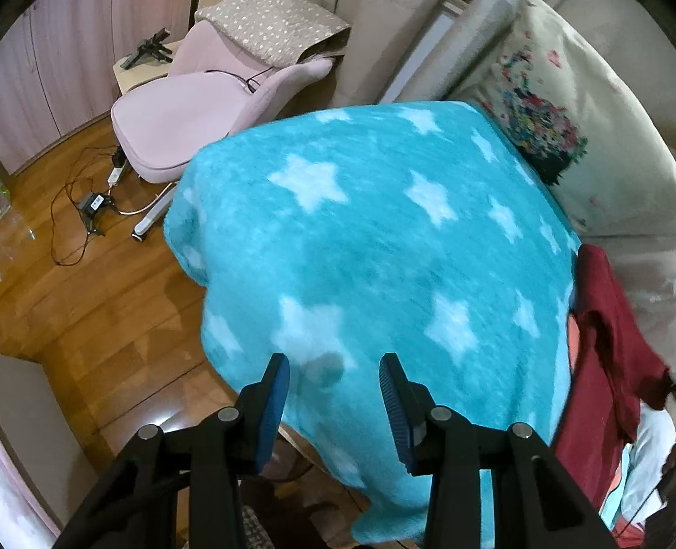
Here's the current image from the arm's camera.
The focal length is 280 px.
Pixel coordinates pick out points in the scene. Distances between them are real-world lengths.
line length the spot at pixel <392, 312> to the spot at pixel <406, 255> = 4.7 cm
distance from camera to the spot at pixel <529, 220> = 29.7 cm
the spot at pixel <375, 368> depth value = 16.0 cm
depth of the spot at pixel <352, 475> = 19.7 cm
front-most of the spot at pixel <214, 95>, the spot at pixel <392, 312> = The spot at pixel <392, 312>
